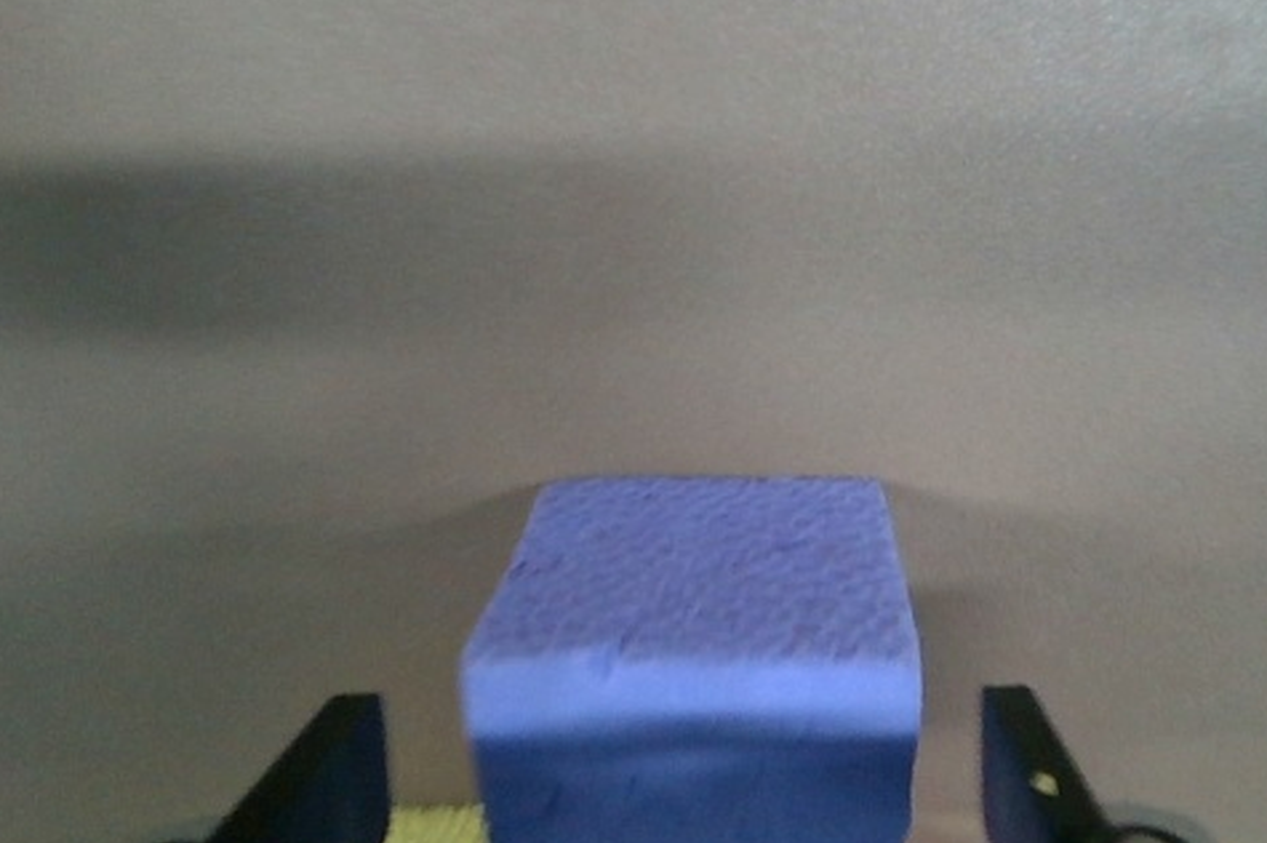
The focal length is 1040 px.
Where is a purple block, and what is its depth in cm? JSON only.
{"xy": [692, 660], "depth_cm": 12.8}
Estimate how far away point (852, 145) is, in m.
0.17
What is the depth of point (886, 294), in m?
0.17
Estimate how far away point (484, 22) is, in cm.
16.6
